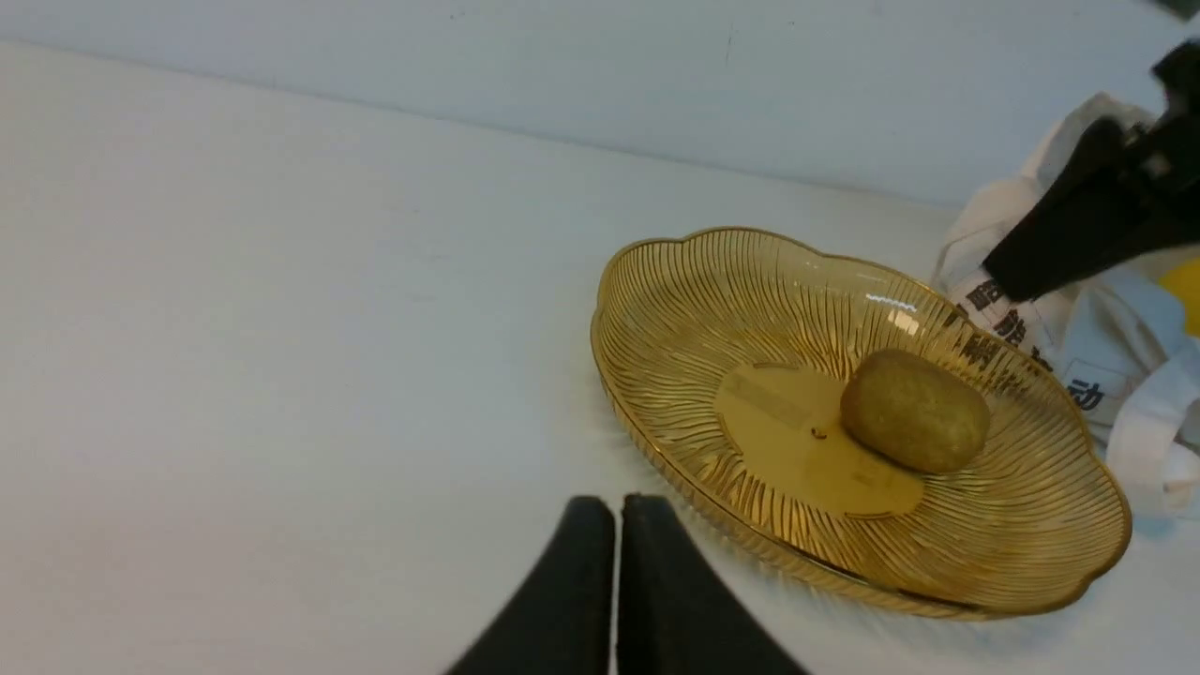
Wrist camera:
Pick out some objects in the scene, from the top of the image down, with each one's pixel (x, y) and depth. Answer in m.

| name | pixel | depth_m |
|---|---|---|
| white plastic bag | [1117, 341] | 0.452 |
| gold glass bowl | [727, 356] | 0.439 |
| brown potato | [905, 407] | 0.392 |

